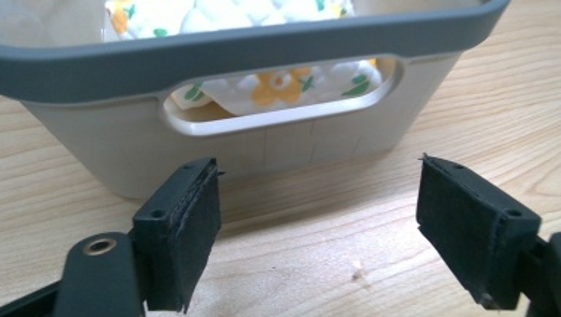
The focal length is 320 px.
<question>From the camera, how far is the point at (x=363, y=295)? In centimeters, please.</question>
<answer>about 13.6 centimeters</answer>
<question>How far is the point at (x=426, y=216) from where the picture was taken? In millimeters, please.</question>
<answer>about 95 millimeters</answer>
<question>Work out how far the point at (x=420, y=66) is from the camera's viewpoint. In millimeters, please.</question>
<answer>about 117 millimeters</answer>
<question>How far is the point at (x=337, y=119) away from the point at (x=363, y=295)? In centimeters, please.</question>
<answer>about 7.7 centimeters</answer>
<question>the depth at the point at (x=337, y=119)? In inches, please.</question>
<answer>about 5.2 inches</answer>
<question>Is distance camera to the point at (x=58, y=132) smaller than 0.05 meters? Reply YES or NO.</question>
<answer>NO</answer>
